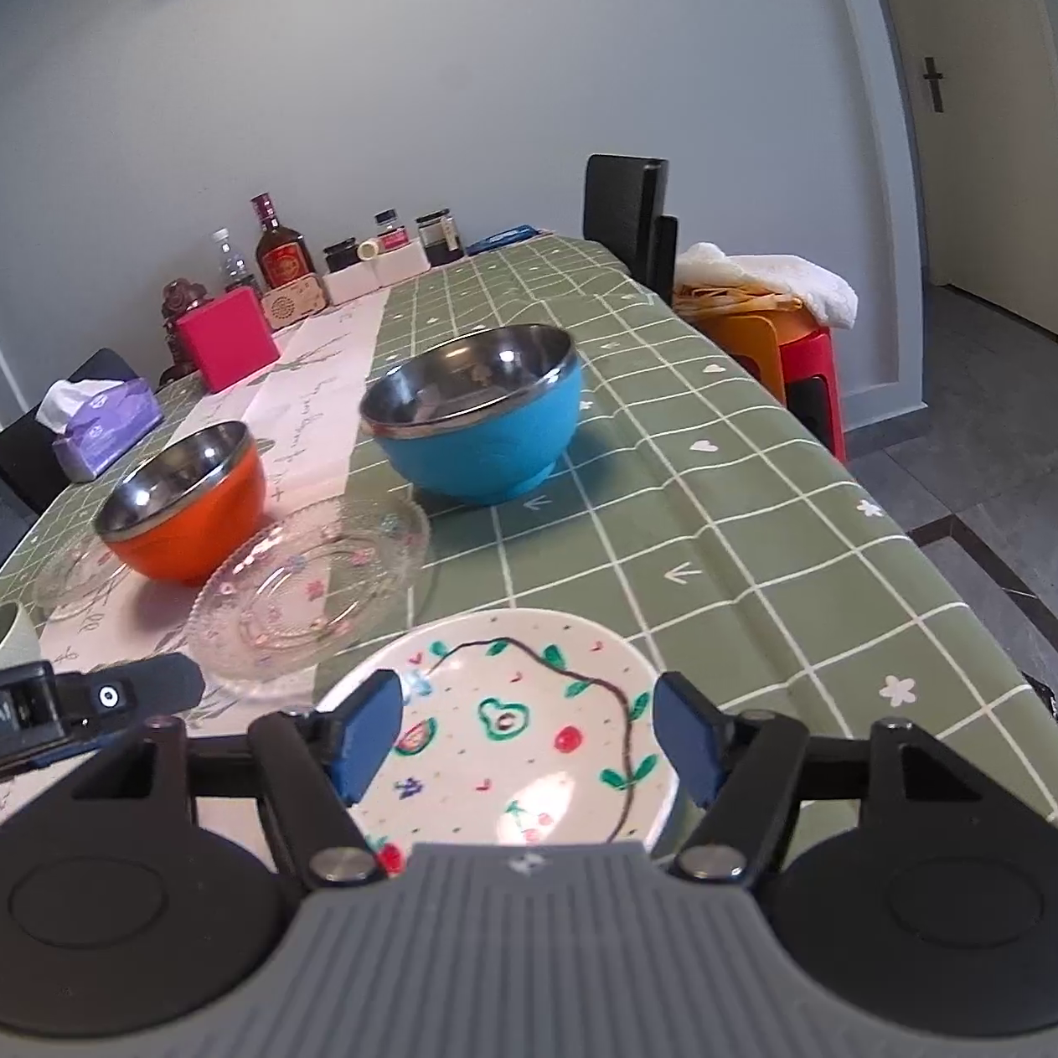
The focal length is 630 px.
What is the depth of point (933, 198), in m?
2.059
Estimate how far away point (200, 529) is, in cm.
34.5
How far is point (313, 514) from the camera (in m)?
0.402
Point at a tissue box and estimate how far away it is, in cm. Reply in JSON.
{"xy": [118, 416], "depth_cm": 72.9}
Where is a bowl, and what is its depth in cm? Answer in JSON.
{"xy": [477, 416], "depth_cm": 29.8}
